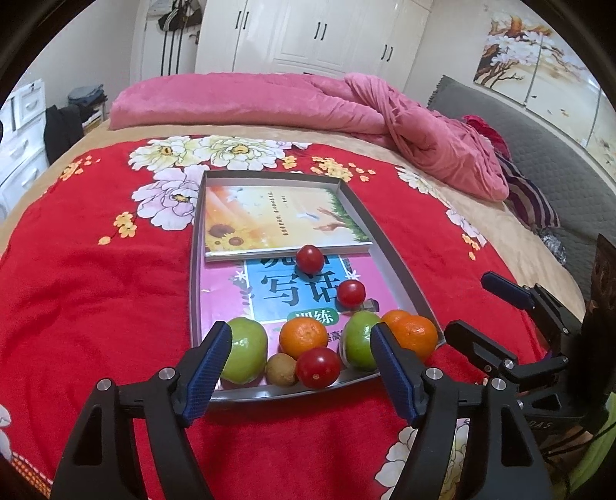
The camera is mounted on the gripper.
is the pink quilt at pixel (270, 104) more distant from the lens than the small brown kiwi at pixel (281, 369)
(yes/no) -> yes
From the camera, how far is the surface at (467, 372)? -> It's about 8.1 inches away.
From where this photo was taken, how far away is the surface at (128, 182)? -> The camera is 11.0 inches from the surface at (128, 182).
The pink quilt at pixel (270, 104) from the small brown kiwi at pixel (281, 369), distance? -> 26.9 inches
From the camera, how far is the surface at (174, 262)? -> The depth is 8.6 inches.
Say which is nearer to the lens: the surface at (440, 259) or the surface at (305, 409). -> The surface at (305, 409) is nearer.
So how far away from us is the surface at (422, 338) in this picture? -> Approximately 6.1 inches.
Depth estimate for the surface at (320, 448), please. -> Somewhere near 5.7 inches.
